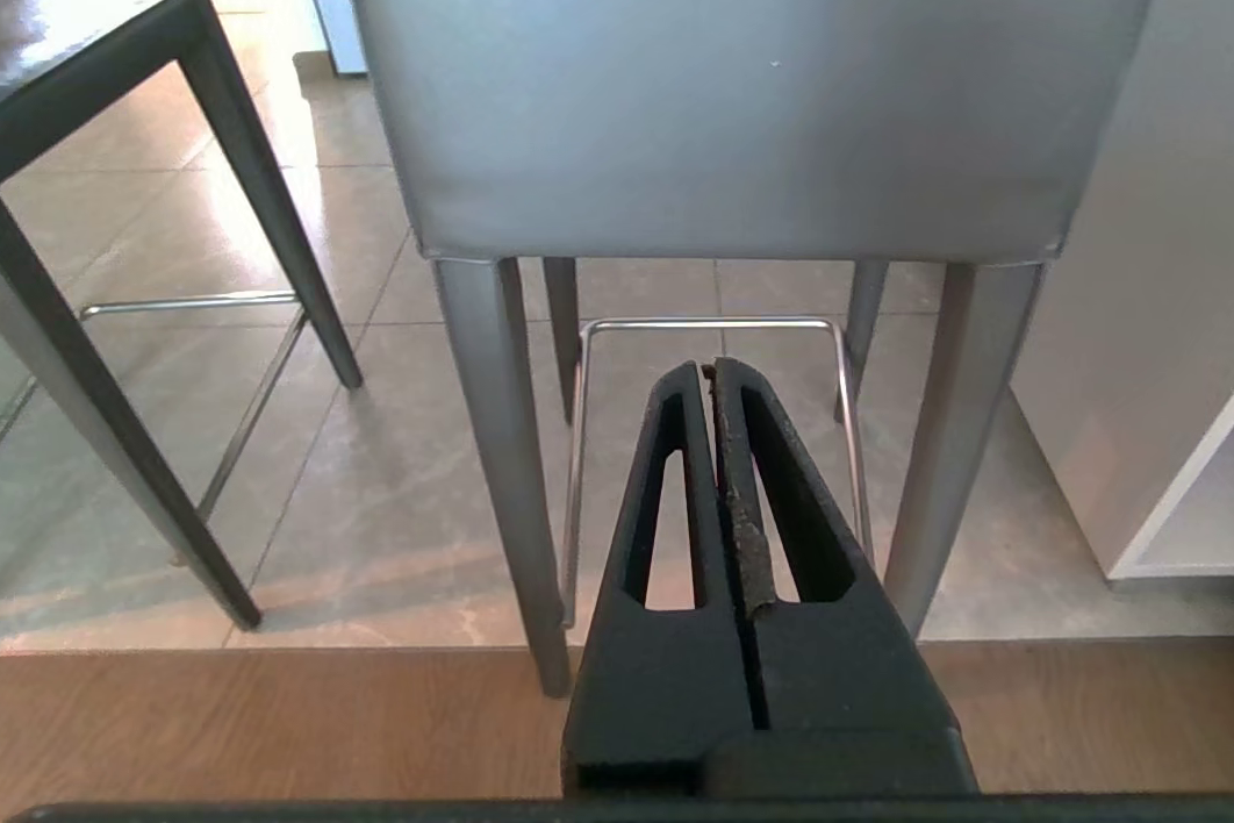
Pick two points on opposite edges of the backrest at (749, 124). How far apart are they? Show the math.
Real span ≈ 37.7 cm
Edge pixels: (385, 124), (1104, 124)
Apparent span = 1104 - 385 = 719 px
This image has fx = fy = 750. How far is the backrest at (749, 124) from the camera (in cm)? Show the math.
Distance from the camera = focal length × real span / apparent span = 750 × 37.7 / 719 = 39.3 cm
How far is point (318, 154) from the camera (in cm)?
180.4
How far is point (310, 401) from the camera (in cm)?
117.3
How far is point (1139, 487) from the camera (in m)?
0.733
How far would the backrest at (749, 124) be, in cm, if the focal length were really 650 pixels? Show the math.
Distance from the camera = focal length × real span / apparent span = 650 × 37.7 / 719 = 34.1 cm
